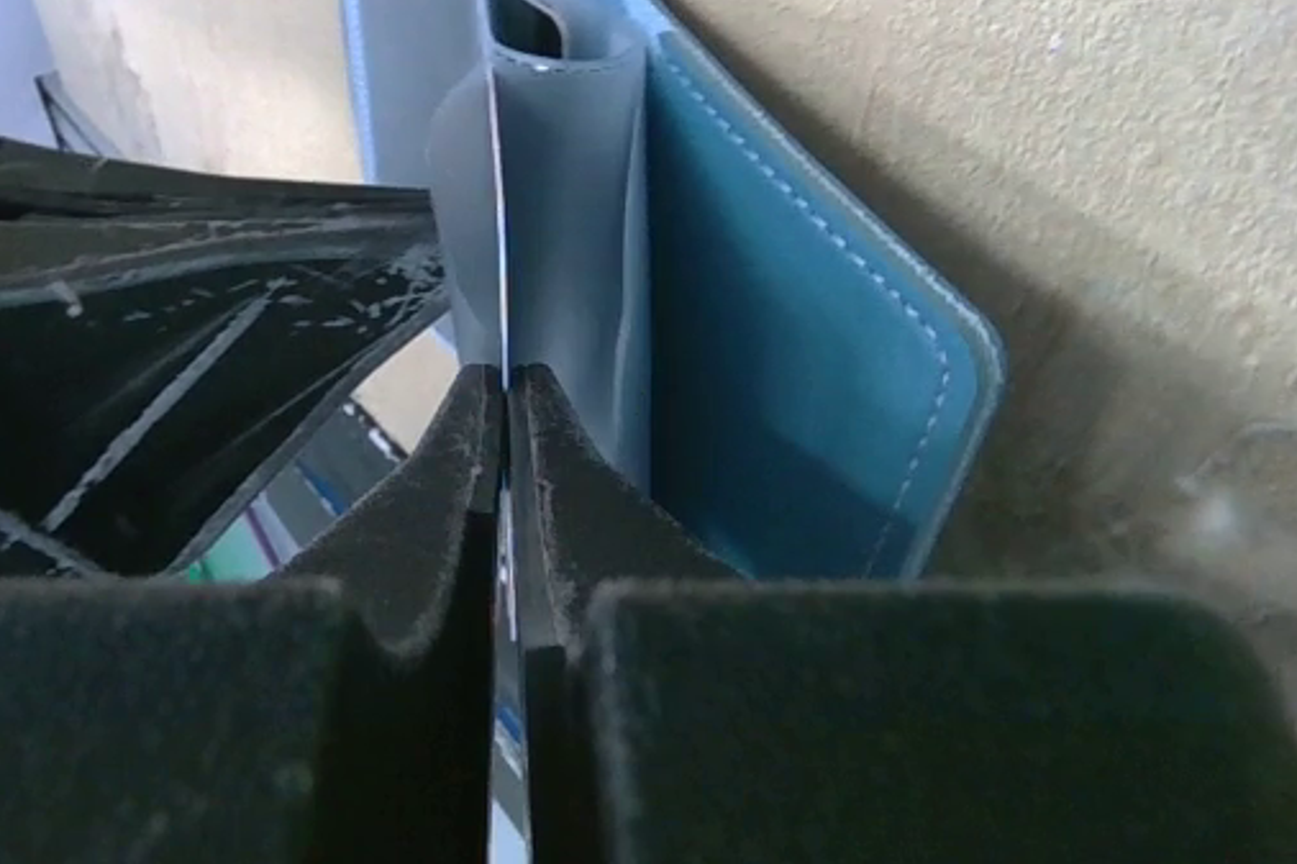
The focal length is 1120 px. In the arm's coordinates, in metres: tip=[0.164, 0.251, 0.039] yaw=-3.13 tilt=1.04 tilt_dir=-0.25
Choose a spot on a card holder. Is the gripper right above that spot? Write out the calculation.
Card holder: at (772, 355)
Going straight down, the gripper lands at: (630, 330)
Error right in the image ≈ 0.025 m
Error up in the image ≈ 0.014 m (measured parallel to the ground, though from here the point appears below the landing spot)
Image right, in the arm's axes = (cos(yaw), sin(yaw)) = (cos(-3.13), sin(-3.13)) = (-1.000, -0.012)
Image up, in the arm's axes = (-sin(yaw), cos(yaw)) = (0.012, -1.000)
Move = error right · image right + error up · image up = 0.025 · (-1.000, -0.012) + 0.014 · (0.012, -1.000) = (-0.025, -0.014) m
Target = tip + move = (0.164, 0.251) + (-0.025, -0.014) = (0.139, 0.237) m
Length of the move = √((-0.025)² + (-0.014)²) = 0.029 m
Lined up (within 0.02 m)? 0.029 ≥ 0.02, so no
